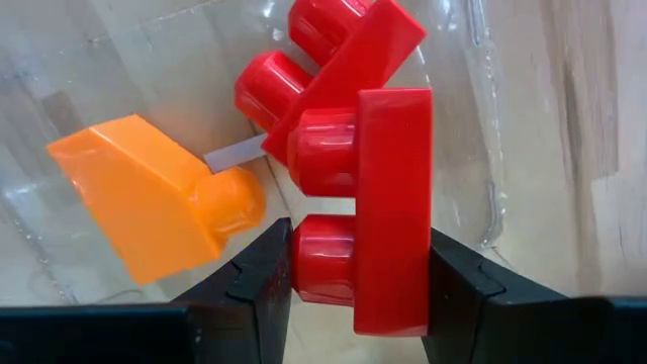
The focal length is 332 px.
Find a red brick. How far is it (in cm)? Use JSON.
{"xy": [389, 203], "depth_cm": 8.2}
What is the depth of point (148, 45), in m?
0.13
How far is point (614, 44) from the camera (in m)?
0.13
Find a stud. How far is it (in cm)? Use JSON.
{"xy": [321, 262], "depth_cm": 8.9}
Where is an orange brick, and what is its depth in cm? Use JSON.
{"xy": [153, 203], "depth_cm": 12.1}
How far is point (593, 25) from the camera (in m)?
0.13
